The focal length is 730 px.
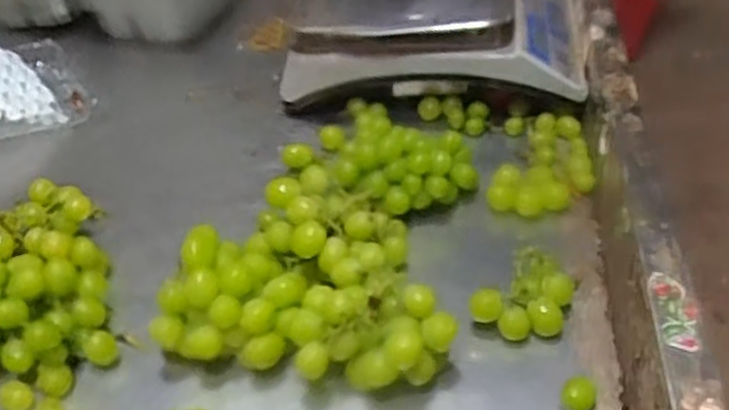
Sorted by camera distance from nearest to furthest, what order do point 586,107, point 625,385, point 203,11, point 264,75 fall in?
point 625,385 → point 586,107 → point 264,75 → point 203,11

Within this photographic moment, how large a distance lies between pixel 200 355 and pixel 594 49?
48.9cm

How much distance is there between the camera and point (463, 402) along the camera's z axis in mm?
548

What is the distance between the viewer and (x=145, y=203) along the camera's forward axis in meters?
0.715

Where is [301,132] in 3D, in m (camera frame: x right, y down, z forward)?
(-0.065, -0.075, 0.749)

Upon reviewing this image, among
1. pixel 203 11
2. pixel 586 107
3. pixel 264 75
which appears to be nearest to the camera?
pixel 586 107

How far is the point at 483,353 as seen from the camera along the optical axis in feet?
1.892

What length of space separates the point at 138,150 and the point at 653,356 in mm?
551

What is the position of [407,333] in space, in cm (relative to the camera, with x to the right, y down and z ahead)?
(3.0, 9.1, 51.8)

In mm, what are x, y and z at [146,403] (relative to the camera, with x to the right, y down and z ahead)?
(-170, 155, 569)

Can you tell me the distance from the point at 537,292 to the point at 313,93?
0.323 meters

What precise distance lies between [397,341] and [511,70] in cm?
34.5

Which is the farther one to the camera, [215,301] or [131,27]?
[131,27]

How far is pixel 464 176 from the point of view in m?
0.699

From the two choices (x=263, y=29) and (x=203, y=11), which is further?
(x=203, y=11)

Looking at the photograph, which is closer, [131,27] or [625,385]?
[625,385]

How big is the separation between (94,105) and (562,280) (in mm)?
558

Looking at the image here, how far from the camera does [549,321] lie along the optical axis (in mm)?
579

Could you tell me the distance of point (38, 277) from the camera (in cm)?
59.1

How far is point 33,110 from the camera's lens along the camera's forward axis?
2.585 ft

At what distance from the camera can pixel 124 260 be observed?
705mm

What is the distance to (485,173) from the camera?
2.504ft

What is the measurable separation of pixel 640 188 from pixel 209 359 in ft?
1.227
